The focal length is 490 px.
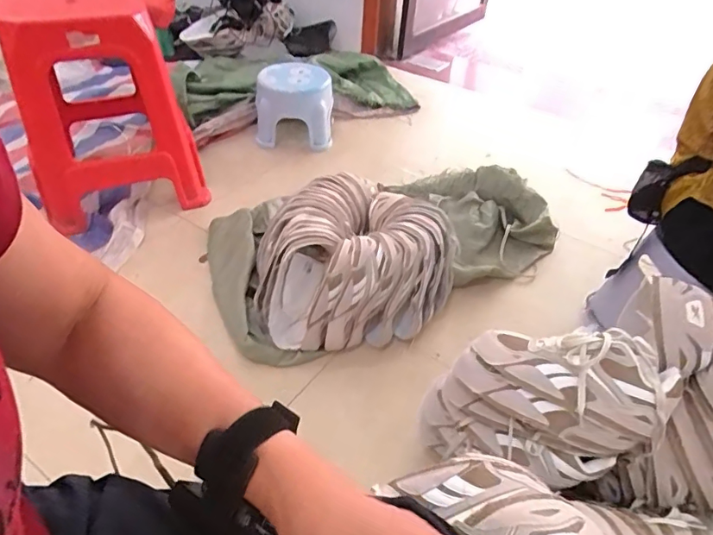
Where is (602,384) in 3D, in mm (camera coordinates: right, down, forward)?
(285, 135, 567)

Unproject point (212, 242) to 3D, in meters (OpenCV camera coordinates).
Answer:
(-0.350, -0.060, 1.193)

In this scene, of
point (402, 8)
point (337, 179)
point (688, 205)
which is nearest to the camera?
point (688, 205)

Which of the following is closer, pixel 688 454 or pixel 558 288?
pixel 688 454

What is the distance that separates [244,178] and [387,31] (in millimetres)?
751

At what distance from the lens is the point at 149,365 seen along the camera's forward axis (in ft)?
0.989

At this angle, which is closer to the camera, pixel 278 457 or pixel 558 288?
pixel 278 457

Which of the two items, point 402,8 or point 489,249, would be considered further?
point 402,8

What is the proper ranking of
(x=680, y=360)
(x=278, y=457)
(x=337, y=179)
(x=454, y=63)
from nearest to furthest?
(x=278, y=457) → (x=680, y=360) → (x=337, y=179) → (x=454, y=63)

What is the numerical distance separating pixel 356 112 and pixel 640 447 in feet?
4.160

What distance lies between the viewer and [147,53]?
1.043 meters

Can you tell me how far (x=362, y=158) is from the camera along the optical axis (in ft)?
5.055

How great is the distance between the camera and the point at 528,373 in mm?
615

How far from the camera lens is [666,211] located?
2.948ft

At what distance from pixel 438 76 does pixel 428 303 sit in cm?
118.1

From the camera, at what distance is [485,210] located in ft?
3.965

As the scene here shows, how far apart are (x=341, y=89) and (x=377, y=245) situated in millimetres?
845

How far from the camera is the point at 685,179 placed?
0.834 m

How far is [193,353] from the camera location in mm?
302

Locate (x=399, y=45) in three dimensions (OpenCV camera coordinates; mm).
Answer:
(147, -767, 1689)

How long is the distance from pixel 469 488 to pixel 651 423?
0.245m

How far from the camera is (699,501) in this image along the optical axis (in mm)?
605

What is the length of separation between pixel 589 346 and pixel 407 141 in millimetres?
1070
